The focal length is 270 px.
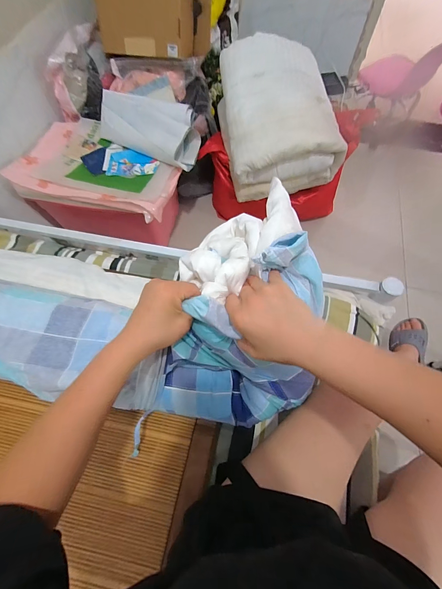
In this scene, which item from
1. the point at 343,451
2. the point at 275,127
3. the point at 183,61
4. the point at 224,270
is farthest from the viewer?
the point at 183,61

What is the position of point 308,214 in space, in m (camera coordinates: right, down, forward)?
(0.402, -0.370, 1.255)

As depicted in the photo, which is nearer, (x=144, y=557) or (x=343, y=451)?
(x=343, y=451)

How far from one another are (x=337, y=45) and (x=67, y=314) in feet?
4.942

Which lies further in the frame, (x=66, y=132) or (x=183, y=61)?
(x=66, y=132)

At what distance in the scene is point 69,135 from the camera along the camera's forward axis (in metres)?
1.110

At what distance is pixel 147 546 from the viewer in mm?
524

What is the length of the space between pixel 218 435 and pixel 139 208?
0.730m

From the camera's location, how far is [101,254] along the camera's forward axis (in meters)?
0.811

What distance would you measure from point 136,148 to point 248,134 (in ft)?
1.424

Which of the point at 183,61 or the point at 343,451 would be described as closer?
the point at 343,451

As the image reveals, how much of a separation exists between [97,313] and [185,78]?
1025 mm

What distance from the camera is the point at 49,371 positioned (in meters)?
0.467

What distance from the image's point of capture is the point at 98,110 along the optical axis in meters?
1.141

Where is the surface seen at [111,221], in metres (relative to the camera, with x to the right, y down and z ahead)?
(-0.477, -0.320, 1.186)

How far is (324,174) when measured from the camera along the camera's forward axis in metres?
1.034

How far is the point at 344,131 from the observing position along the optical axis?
1.082m

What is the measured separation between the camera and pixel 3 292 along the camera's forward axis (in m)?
0.557

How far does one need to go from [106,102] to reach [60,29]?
407 millimetres

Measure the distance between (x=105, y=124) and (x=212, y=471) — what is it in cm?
123.8

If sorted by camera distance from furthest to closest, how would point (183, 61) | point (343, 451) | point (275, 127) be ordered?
point (183, 61)
point (275, 127)
point (343, 451)

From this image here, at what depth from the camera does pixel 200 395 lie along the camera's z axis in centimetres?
48.4

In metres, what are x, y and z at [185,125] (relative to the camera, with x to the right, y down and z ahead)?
(-0.123, -0.587, 0.948)
